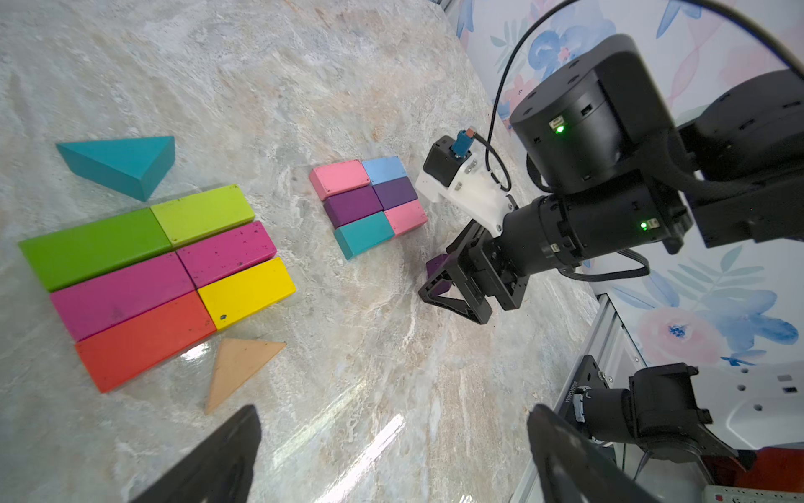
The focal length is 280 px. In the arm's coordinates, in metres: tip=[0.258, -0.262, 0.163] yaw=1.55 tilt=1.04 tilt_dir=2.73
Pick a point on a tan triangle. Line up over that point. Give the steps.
Tan triangle: pixel (237, 366)
Where the gripper would land: (285, 409)
Offset right in the picture ~ -0.040 m
Offset up in the picture ~ 0.023 m
Picture right, in the arm's axes = (cos(yaw), sin(yaw)) = (cos(1.55), sin(1.55)) = (0.021, 1.000)
Picture up, in the arm's axes = (-sin(yaw), cos(yaw)) = (-1.000, 0.021)
Move = offset right * picture right + offset up * picture up = -0.040 * (0.021, 1.000) + 0.023 * (-1.000, 0.021) = (-0.024, -0.040) m
New position = tip + move = (0.258, -0.262) + (-0.024, -0.040) = (0.234, -0.302) m
Distance to move = sqrt((-0.024)**2 + (-0.040)**2) = 0.047 m
Lined up before the move (within 0.02 m)? 0.047 >= 0.02, so no
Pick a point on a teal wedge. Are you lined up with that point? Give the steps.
Teal wedge: pixel (122, 164)
Where the gripper would land: (285, 409)
Offset right in the picture ~ -0.131 m
Offset up in the picture ~ 0.131 m
Picture right, in the arm's axes = (cos(yaw), sin(yaw)) = (cos(1.55), sin(1.55)) = (0.021, 1.000)
Picture up, in the arm's axes = (-sin(yaw), cos(yaw)) = (-1.000, 0.021)
Move = offset right * picture right + offset up * picture up = -0.131 * (0.021, 1.000) + 0.131 * (-1.000, 0.021) = (-0.134, -0.128) m
New position = tip + move = (0.258, -0.262) + (-0.134, -0.128) = (0.124, -0.390) m
Distance to move = sqrt((-0.134)**2 + (-0.128)**2) = 0.185 m
Lined up (within 0.02 m)? 0.185 >= 0.02, so no
